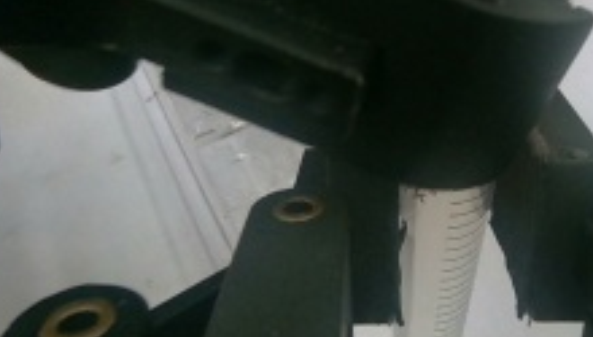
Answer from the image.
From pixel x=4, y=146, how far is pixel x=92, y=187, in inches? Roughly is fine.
2 in

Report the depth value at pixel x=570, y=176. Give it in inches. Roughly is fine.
3 in

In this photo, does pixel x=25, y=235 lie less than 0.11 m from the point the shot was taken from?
no

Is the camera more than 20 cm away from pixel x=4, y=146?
yes

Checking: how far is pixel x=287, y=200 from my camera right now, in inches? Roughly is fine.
3 in

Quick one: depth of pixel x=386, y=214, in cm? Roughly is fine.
8 cm

